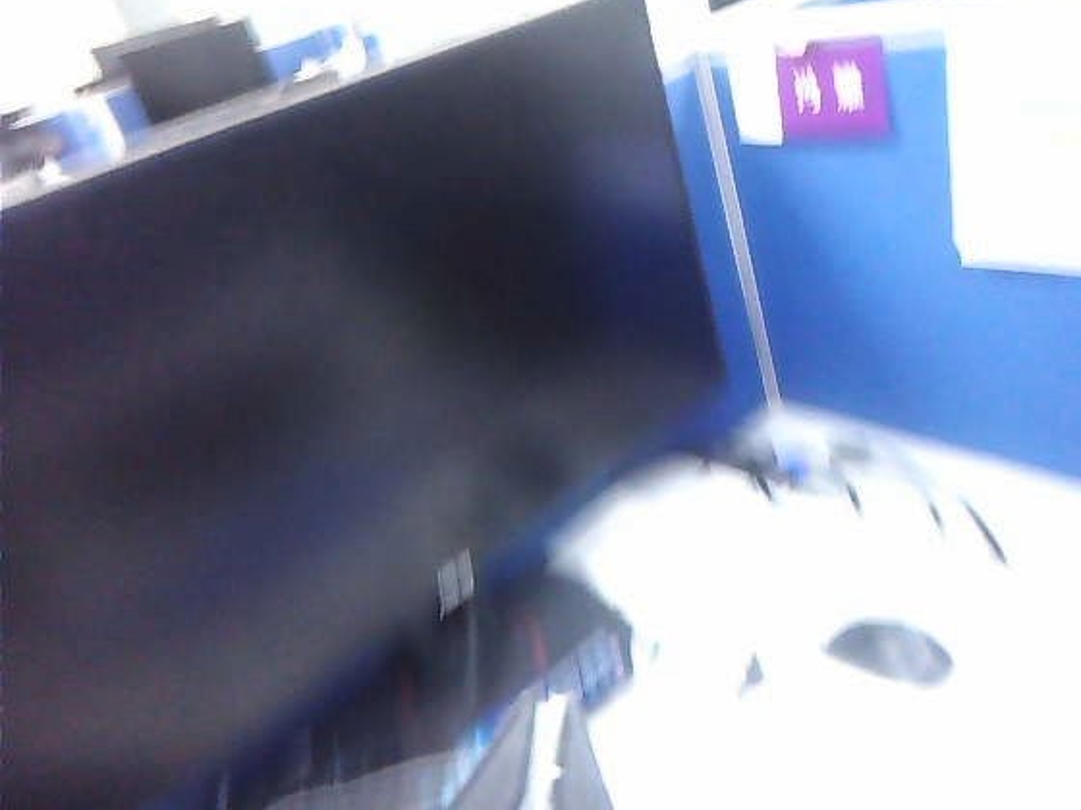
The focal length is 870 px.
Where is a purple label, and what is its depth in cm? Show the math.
Position in the image: (834, 85)
Edge pixels: (829, 41), (836, 135)
Size in pixels = √((836 - 829)² + (135 - 41)²) = 94 px
Real size ≈ 8.6 cm
Distance from the camera = focal length · real size / size in pixels = 870 · 8.6 / 94 = 79.6 cm
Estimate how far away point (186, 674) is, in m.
0.524
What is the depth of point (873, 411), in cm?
100.3
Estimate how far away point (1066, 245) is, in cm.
72.2
